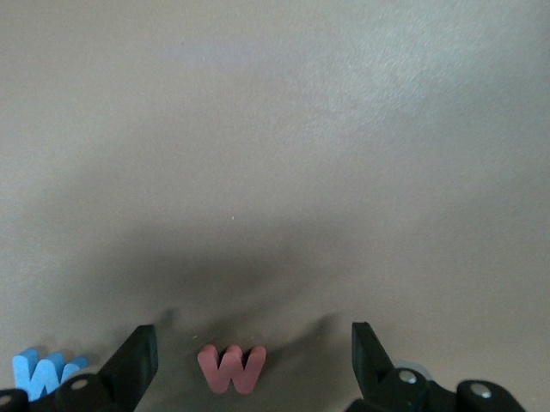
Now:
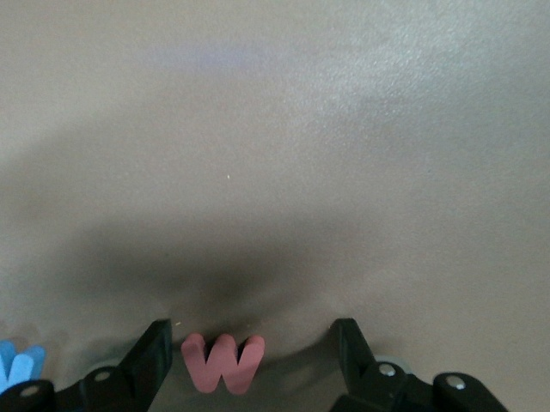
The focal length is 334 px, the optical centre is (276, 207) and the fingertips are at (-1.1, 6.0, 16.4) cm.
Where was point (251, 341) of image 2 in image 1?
[255, 350]
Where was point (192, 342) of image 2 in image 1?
[207, 352]
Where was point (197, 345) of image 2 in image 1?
[211, 354]
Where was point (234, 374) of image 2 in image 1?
[241, 378]
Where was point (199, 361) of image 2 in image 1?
[213, 368]
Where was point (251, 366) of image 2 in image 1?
[255, 371]
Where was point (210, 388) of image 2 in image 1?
[223, 389]
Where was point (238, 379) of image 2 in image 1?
[245, 382]
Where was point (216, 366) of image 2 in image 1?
[226, 371]
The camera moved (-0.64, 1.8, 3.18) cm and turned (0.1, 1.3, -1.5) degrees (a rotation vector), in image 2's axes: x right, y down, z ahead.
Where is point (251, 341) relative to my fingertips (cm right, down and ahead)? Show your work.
Same point in image 1: (255, 350)
Lens distortion: small
Corrected for the turn = (255, 350) rotated by (-0.1, -1.3, 1.5) degrees = (244, 350)
Parallax in y = 350 - 341 = 9 px, too small to triangulate
Estimated depth ~ 14.7 cm
Right of the camera = (x - centre x) * depth / focal length = (251 - 276) * 14.7 / 334 = -1.1 cm
Down from the camera = (y - centre y) * depth / focal length = (341 - 207) * 14.7 / 334 = 5.9 cm
Offset = (right, down, depth) - fingertips = (-1.1, 5.9, 14.7) - (-1.1, 6.0, 16.4) = (0.0, -0.1, -1.7) cm
Between the fingers? yes
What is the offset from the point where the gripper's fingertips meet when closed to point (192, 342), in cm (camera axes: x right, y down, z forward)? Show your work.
Same point in image 1: (207, 352)
Lens distortion: small
Corrected for the turn = (207, 352) rotated by (-0.1, -1.3, 1.5) degrees = (195, 351)
Parallax in y = 351 - 342 = 9 px, too small to triangulate
Estimated depth ~ 14.4 cm
Right of the camera = (x - centre x) * depth / focal length = (192 - 276) * 14.4 / 334 = -3.6 cm
Down from the camera = (y - centre y) * depth / focal length = (342 - 207) * 14.4 / 334 = 5.8 cm
Offset = (right, down, depth) - fingertips = (-3.6, 5.8, 14.4) - (-1.1, 6.0, 16.4) = (-2.5, -0.2, -2.0) cm
Between the fingers? maybe
